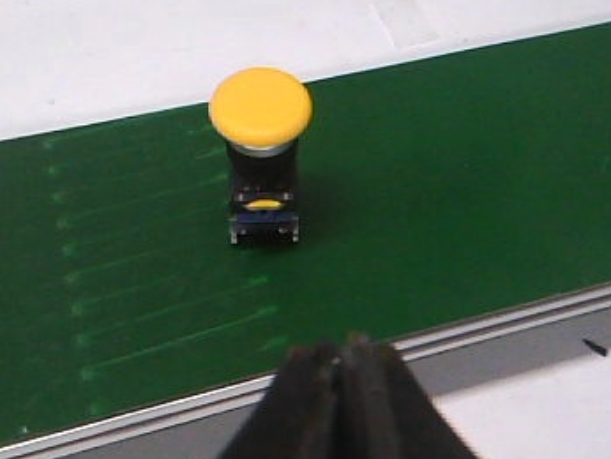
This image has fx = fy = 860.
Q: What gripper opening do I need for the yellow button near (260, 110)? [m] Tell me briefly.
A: Just about 0.037 metres.
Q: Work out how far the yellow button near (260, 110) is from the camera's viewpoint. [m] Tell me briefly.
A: About 0.312 metres.
